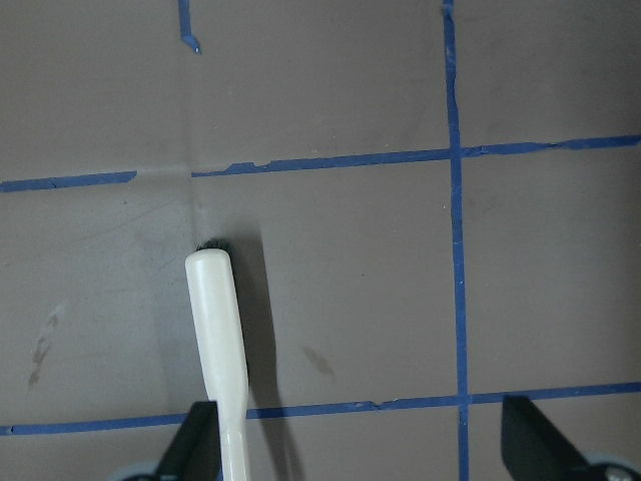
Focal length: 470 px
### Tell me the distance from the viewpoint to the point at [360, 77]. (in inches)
Around 16.8 in.

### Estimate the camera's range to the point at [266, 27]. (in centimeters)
I'd say 42.4 cm.

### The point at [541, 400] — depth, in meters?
Around 0.452 m.

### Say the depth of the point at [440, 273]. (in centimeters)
It's roughly 44.2 cm from the lens.

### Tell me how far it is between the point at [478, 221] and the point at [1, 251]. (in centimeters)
Just about 45.5 cm.

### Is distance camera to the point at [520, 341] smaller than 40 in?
Yes

